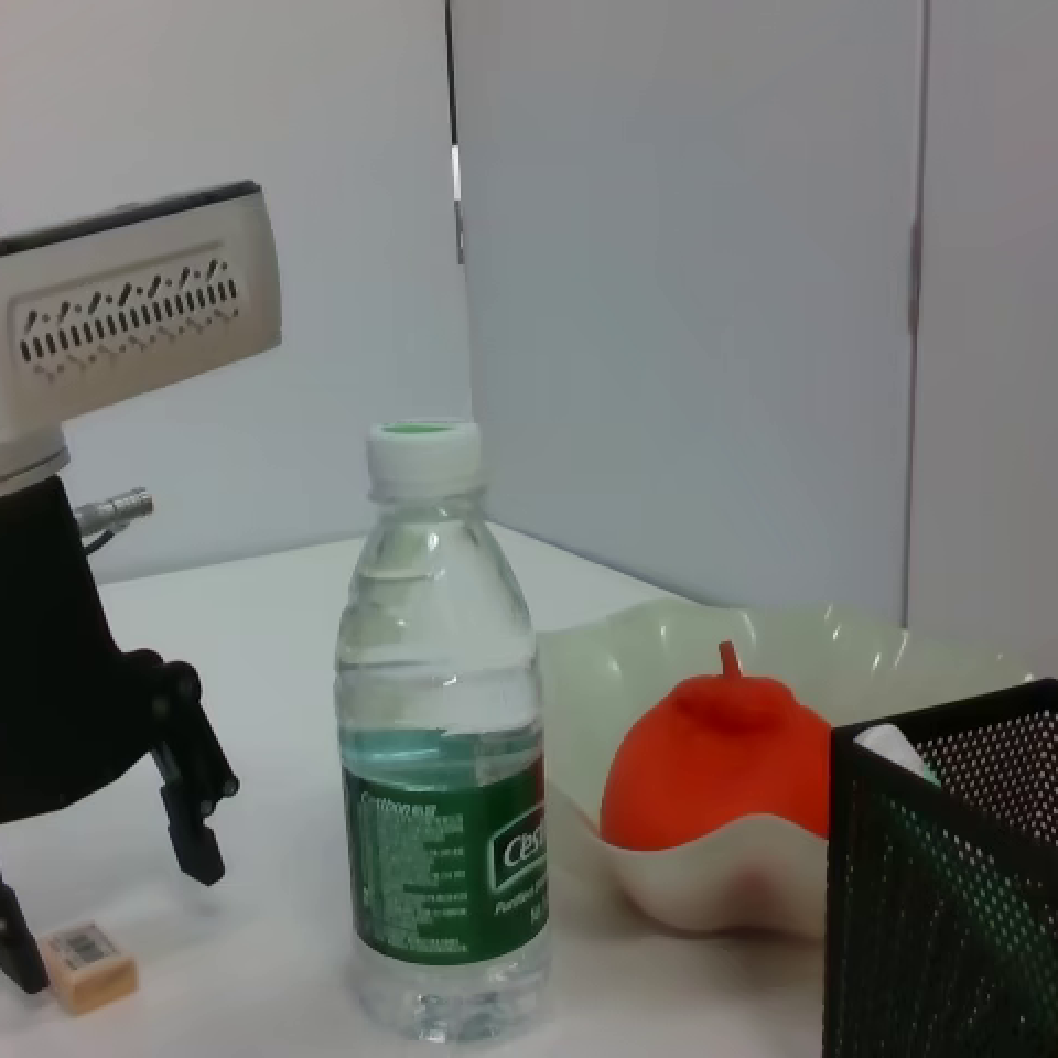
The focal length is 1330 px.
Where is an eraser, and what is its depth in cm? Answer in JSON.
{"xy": [89, 966], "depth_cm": 41.5}
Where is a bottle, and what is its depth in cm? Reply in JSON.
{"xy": [441, 752], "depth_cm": 36.3}
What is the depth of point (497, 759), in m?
0.367
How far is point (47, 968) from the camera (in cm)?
42.5
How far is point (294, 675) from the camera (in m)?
0.689
